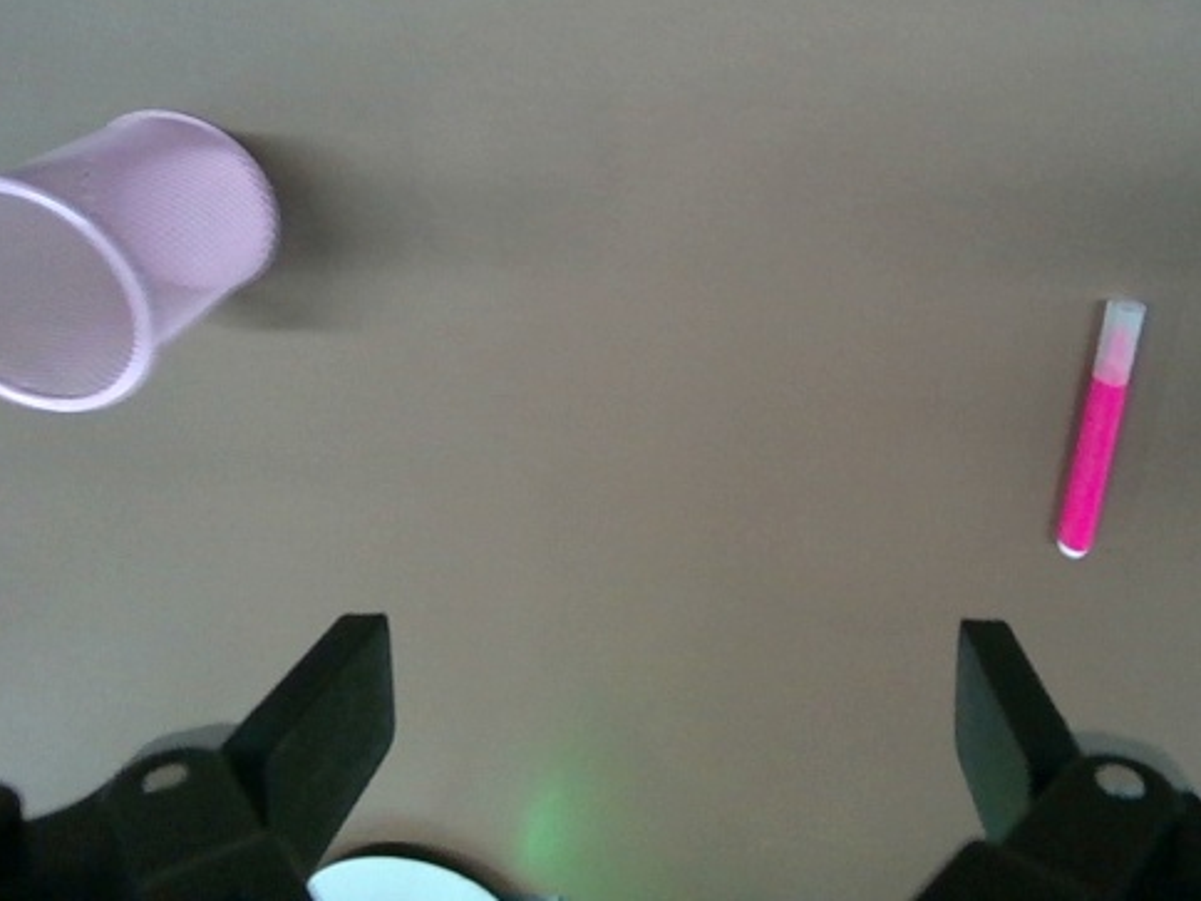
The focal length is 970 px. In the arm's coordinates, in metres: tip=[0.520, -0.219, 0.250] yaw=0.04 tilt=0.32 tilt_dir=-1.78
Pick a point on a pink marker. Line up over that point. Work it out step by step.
Pink marker: at (1120, 318)
Going straight down, the gripper lands at: (758, 221)
Error right in the picture ≈ 0.154 m
Error up in the picture ≈ -0.042 m
Picture right, in the arm's axes = (cos(yaw), sin(yaw)) = (cos(0.04), sin(0.04)) = (0.999, 0.040)
Picture up, in the arm's axes = (-sin(yaw), cos(yaw)) = (-0.040, 0.999)
Move = error right × picture right + error up × picture up = 0.154 × (0.999, 0.040) + (-0.042) × (-0.040, 0.999) = (0.156, -0.036) m
Goal = tip + move = (0.520, -0.219) + (0.156, -0.036) = (0.676, -0.255) m
Length of the move = √(0.156² + (-0.036)²) = 0.160 m
Lined up before moving (within 0.02 m)? 0.160 ≥ 0.02, so no
